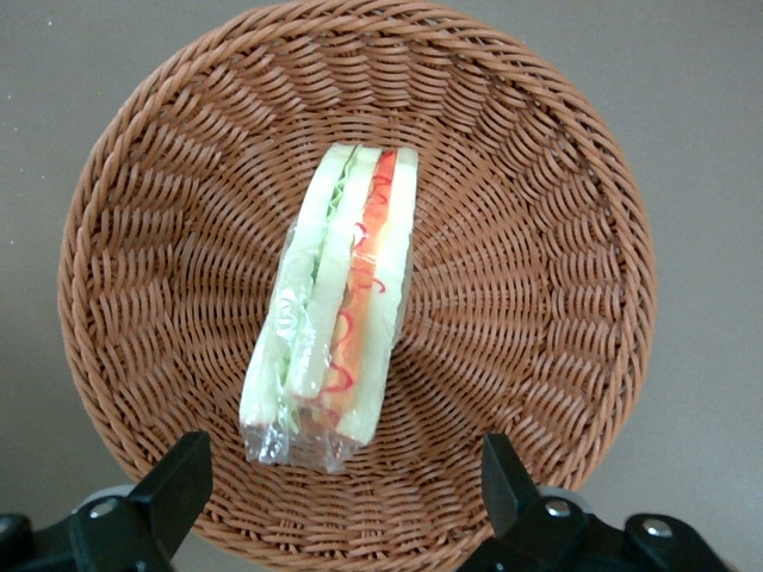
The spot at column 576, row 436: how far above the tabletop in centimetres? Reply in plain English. It's 5.3 centimetres up.
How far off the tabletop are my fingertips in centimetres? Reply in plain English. I'd estimate 12.4 centimetres.
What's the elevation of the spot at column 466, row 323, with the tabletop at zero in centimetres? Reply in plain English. It's 1.5 centimetres up.
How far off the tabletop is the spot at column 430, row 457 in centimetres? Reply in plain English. It's 1.5 centimetres up.
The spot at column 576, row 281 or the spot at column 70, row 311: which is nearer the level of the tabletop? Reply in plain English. It's the spot at column 576, row 281.
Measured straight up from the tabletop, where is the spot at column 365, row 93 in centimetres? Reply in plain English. Its height is 1.9 centimetres.
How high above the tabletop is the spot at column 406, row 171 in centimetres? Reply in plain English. It's 7.4 centimetres up.
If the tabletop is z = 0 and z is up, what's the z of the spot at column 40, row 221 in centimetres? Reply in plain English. Its height is 0.0 centimetres.
